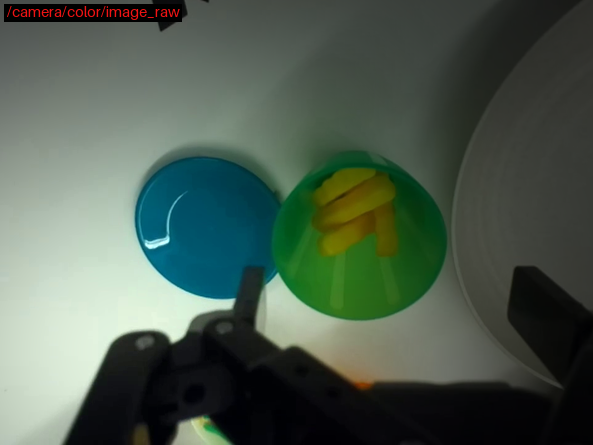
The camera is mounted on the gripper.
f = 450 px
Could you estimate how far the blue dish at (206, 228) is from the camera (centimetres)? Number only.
29.3
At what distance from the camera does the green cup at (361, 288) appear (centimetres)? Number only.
23.9
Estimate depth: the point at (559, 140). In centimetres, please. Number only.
24.7
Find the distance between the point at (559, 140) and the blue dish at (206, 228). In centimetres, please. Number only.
21.2
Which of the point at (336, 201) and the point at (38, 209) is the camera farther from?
point at (38, 209)
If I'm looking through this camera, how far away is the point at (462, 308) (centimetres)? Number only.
30.3
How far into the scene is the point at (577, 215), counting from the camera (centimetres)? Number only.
26.3
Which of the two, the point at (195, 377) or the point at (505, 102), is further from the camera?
point at (505, 102)
